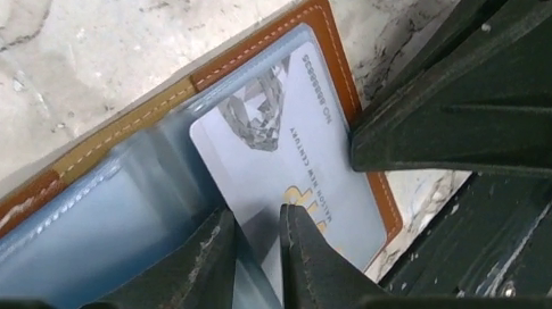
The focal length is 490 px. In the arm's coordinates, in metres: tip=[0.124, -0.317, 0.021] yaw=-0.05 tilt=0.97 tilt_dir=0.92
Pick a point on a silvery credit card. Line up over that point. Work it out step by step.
Silvery credit card: at (276, 153)
Spot straight below the gripper: (256, 214)
Offset right in the picture ≈ 0.007 m
Offset up in the picture ≈ 0.018 m
Picture right, in the arm's axes = (cos(yaw), sin(yaw)) = (cos(-0.05), sin(-0.05)) = (0.999, -0.050)
Picture up, in the arm's axes = (-sin(yaw), cos(yaw)) = (0.050, 0.999)
Move = offset right * picture right + offset up * picture up = 0.007 * (0.999, -0.050) + 0.018 * (0.050, 0.999) = (0.008, 0.018) m
Goal = tip + move = (0.124, -0.317) + (0.008, 0.018) = (0.132, -0.299) m
Distance to move = sqrt(0.008^2 + 0.018^2) = 0.01970 m
Lined up already (within 0.02 m)? 0.01970 < 0.02, so yes
